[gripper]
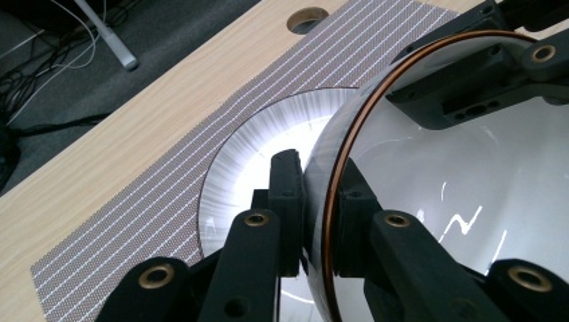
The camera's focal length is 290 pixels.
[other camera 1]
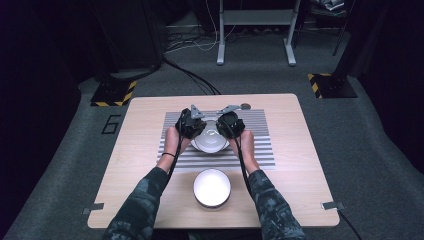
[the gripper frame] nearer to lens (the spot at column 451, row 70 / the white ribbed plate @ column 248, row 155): spot at column 451, row 70
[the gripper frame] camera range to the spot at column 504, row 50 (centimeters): 8.5
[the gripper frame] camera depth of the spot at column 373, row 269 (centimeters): 6.5
